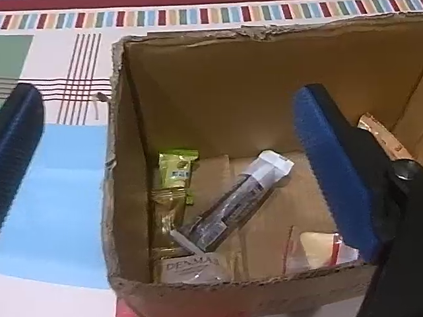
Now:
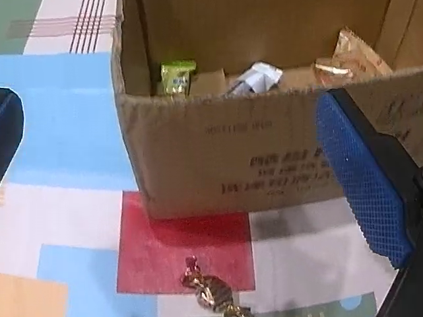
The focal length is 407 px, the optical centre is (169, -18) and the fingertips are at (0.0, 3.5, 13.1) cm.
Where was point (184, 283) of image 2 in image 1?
out of view
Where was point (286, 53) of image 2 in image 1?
[297, 139]
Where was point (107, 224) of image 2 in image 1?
out of view
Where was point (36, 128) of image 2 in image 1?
[23, 210]
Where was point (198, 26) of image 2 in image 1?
[201, 116]
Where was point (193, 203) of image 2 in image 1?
[191, 312]
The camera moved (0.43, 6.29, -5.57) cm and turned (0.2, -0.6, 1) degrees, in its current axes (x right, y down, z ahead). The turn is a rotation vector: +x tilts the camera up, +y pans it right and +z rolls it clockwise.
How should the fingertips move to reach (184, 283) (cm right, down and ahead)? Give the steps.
Match in image 1: out of view, so can't triangulate
Estimated depth ≈ 22.5 cm
Right of the camera ≈ 1.1 cm
Down from the camera ≈ 20.8 cm
From the fingertips = (right, down, depth) − fingertips = (1.1, 20.8, 22.5) − (0.0, 3.5, 13.1) = (1.1, 17.3, 9.4) cm
Between the fingers? no
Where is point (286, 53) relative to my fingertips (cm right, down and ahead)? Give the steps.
Match in image 1: (297, 139)
Lens distortion: too large to triangulate
Estimated depth ≈ 36.0 cm
Right of the camera ≈ 10.8 cm
Down from the camera ≈ 6.6 cm
From the fingertips = (right, down, depth) − fingertips = (10.8, 6.6, 36.0) − (0.0, 3.5, 13.1) = (10.8, 3.1, 22.9) cm
Between the fingers? no
